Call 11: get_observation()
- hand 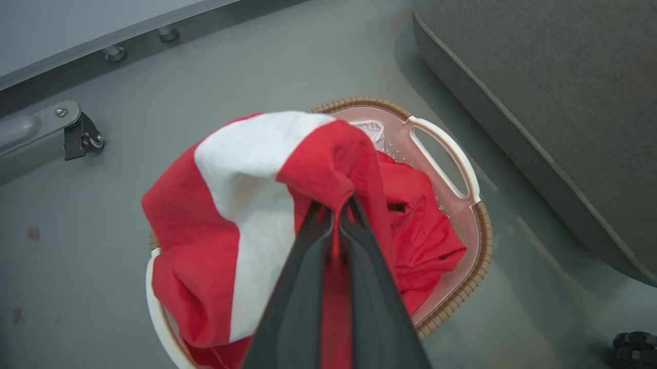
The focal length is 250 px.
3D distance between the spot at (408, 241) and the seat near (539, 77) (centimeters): 25
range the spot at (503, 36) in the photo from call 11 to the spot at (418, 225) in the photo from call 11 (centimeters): 26
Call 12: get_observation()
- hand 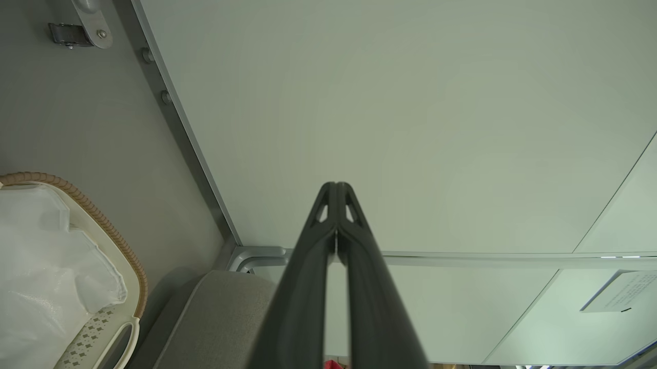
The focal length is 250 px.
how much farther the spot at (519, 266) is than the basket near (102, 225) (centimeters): 50
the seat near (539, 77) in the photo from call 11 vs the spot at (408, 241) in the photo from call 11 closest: spot at (408, 241) in the photo from call 11
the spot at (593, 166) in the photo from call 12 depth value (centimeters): 60
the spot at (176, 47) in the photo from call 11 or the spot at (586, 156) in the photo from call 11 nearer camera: spot at (586, 156) in the photo from call 11
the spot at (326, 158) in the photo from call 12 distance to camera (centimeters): 67
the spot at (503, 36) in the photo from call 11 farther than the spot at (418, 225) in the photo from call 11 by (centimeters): 6
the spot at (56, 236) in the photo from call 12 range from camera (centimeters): 33
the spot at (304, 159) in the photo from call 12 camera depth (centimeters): 68
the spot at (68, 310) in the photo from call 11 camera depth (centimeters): 32
